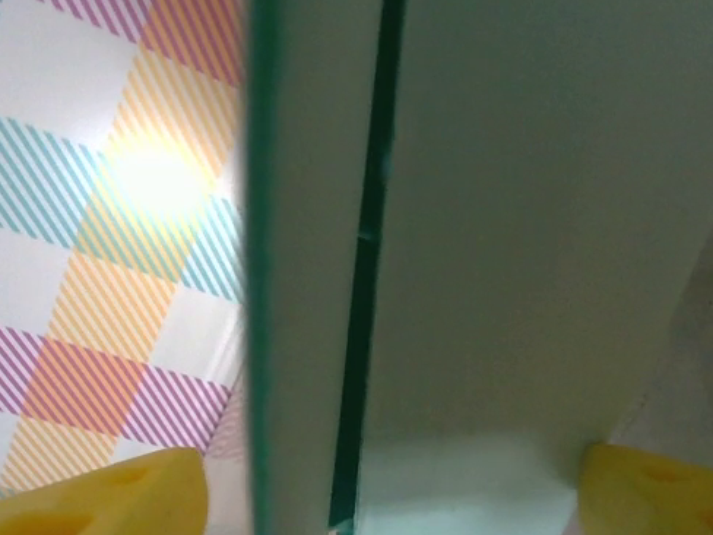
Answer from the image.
How far back from the lens is the spot at pixel column 145, row 385, in cm? A rough figure will do. 54 cm
How far is the spot at pixel column 15, row 177 from where the picture was taken, in cm? A rough figure will do. 45 cm
How far do you reckon the spot at pixel column 477, row 266 is from the spot at pixel column 145, row 385, in cm? A rough figure will do. 52 cm
What's the camera depth reading for the spot at pixel column 59, row 75, in cm? A rough figure will do. 42 cm
Work out how far the spot at pixel column 566, row 426 is from the camera's viewpoint. [cm] A rough figure will do. 9 cm
The spot at pixel column 620, row 209 or the spot at pixel column 371, row 518, farther from camera? The spot at pixel column 371, row 518
Compute the depth of the spot at pixel column 477, row 266 in camera coordinates. [cm] A rough figure will do. 8 cm
What is the direct line distance between the spot at pixel column 566, row 426 and the spot at pixel column 59, row 75, in cm? A rough figure will do. 45 cm
